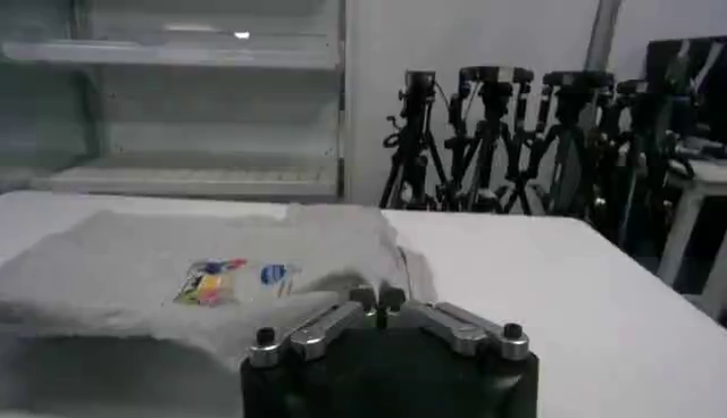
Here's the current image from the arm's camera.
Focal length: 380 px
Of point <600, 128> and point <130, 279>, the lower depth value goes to point <130, 279>.
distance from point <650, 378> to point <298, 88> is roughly 1.3m
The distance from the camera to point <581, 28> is 1.6m.
